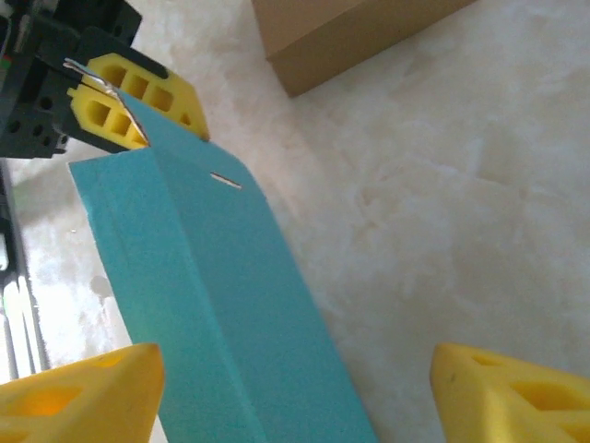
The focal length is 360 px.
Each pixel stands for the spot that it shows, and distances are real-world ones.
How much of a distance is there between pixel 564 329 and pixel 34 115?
0.302 metres

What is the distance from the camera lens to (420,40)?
27.0 cm

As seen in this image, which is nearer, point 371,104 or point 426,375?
point 426,375

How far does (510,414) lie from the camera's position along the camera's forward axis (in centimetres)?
6.2

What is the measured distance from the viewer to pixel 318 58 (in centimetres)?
27.6

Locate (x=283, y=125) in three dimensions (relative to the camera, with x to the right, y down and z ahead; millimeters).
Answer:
(-10, -86, 312)

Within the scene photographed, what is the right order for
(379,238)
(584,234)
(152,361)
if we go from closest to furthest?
(152,361) < (584,234) < (379,238)

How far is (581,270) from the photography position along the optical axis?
0.200 meters

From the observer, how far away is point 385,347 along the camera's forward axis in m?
0.239

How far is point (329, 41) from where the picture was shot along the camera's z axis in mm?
263

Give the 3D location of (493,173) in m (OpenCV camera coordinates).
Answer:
(0.127, -0.033, 0.230)

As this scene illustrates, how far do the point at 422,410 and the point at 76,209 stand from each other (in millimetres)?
412

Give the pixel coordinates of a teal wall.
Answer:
(212,295)

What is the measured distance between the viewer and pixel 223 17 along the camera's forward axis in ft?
1.227

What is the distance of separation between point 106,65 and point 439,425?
268 millimetres

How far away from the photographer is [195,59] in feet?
1.245

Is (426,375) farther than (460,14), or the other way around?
(460,14)

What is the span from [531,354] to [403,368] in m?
0.073
